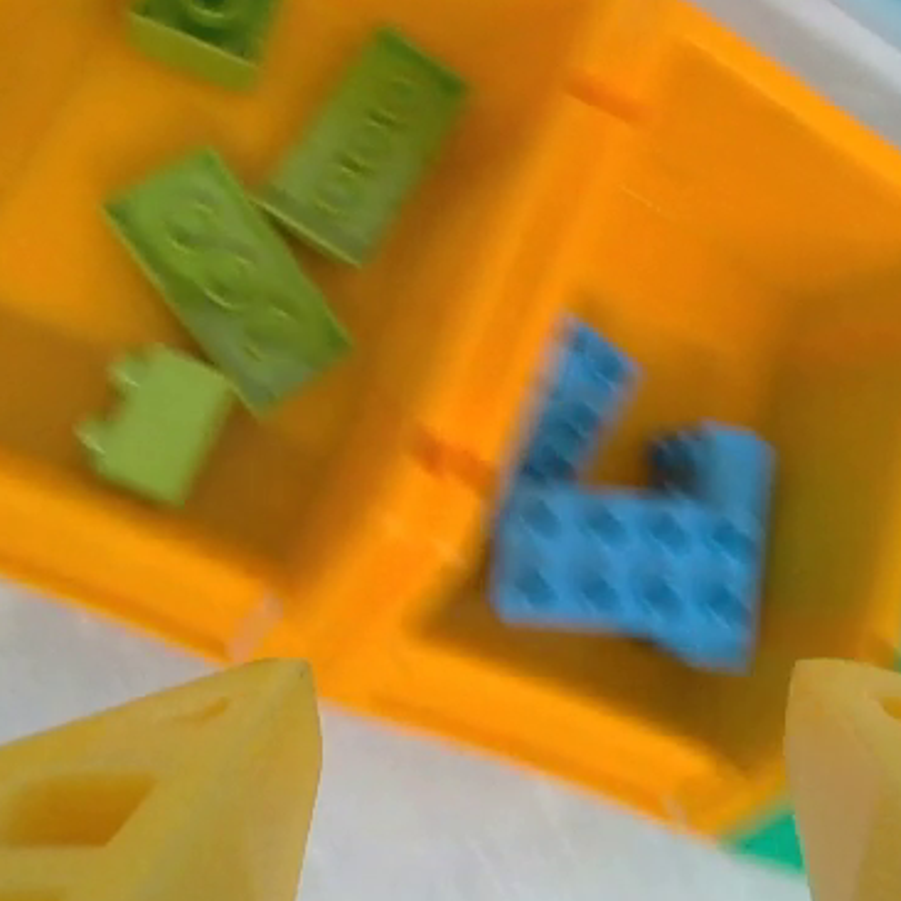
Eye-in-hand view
Laterally, the light-blue lego at x=594, y=372 lies away from the gripper tips by 1.3 cm right.
Along the gripper's pointing direction, the light-blue lego at x=594, y=372 lies ahead of the fingertips by 16.8 cm.
Laterally, the lime green lego at x=343, y=183 lies away from the gripper tips by 5.4 cm left.
Along the tool axis, the lime green lego at x=343, y=183 sits beyond the tool tip by 18.2 cm.
